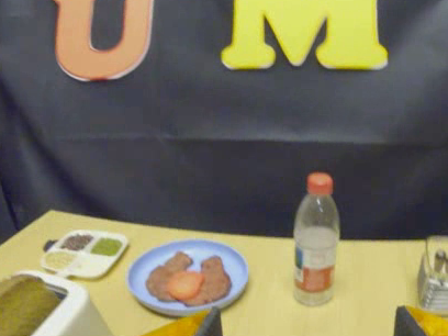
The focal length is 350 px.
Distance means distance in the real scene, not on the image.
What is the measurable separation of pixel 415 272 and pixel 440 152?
13.30 inches

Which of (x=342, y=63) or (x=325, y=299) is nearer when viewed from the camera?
(x=325, y=299)

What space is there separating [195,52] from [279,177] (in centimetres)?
38.3

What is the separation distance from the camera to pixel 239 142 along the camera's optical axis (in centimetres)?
80.3

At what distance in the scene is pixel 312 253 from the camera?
466mm

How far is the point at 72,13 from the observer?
794 mm

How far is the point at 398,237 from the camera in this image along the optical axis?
0.785 m

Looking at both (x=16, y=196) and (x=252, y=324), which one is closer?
(x=252, y=324)

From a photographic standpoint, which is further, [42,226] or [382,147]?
[42,226]

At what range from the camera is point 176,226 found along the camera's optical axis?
36.18 inches

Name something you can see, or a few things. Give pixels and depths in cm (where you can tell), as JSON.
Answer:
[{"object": "toaster", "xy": [70, 332], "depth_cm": 28.4}, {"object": "small sauce tray", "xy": [85, 253], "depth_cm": 66.5}, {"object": "bottle", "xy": [316, 249], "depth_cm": 46.2}, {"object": "blue plate", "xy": [235, 282], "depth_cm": 56.4}, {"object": "wire holder", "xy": [446, 273]}]

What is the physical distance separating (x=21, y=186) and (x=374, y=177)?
100.3 cm

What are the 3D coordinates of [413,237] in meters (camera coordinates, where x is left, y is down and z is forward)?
(-0.461, 0.207, 0.775)

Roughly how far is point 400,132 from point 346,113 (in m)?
0.130

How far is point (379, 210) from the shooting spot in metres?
0.771

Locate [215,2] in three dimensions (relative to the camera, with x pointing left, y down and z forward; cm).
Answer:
(3.9, -42.4, 72.2)

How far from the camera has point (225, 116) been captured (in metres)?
0.798

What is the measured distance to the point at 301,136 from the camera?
765mm
